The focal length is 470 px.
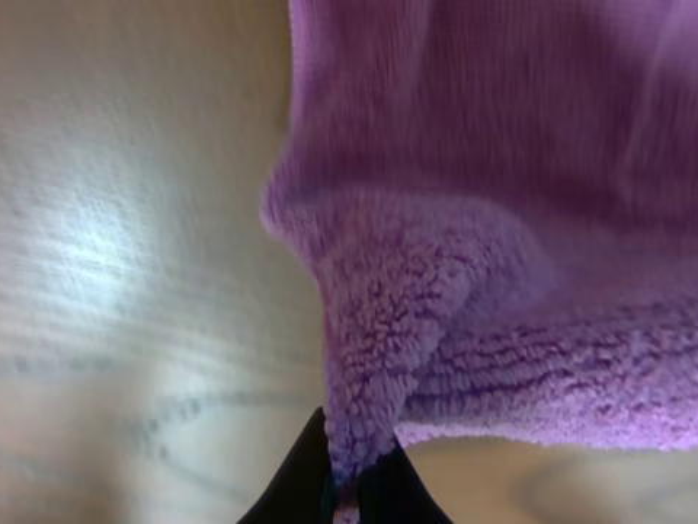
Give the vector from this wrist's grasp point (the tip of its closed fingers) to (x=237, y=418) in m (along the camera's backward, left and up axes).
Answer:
(-0.118, 0.049, -0.037)

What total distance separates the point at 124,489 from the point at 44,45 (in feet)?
0.618

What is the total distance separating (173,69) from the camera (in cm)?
15.3

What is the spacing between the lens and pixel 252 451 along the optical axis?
0.223m

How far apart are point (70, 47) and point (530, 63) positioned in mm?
155

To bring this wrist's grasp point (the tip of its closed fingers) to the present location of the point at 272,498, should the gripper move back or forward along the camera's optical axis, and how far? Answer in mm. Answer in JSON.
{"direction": "back", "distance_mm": 36}

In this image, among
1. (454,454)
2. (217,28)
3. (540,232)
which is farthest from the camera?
(454,454)

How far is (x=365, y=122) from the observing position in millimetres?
163

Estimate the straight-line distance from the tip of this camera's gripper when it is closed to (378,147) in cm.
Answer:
10.3

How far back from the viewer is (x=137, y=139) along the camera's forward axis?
0.523ft

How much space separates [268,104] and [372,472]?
132mm

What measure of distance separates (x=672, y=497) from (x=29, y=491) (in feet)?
1.207

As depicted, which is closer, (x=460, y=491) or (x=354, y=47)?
(x=354, y=47)

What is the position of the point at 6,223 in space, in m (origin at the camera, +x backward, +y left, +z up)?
(-0.162, 0.119, 0.013)

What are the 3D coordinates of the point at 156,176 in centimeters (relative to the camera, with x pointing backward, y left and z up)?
(-16.5, 6.8, 3.0)

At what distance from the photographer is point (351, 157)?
0.539 ft

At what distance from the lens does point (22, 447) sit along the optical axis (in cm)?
19.8

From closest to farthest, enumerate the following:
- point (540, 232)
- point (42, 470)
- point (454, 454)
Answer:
point (540, 232)
point (42, 470)
point (454, 454)

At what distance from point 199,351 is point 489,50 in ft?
0.528

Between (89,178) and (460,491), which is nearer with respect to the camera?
(89,178)

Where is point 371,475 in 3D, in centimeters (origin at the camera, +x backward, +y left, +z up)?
(-6.6, -0.3, -3.0)

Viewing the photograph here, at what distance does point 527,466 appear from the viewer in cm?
26.4

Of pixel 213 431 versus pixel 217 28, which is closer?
pixel 217 28

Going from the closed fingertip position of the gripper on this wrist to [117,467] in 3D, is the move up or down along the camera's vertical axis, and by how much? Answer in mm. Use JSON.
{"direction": "down", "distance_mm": 59}

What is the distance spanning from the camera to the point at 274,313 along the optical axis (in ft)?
0.642

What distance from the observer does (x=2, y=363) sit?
181 mm

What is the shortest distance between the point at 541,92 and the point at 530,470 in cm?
20.5
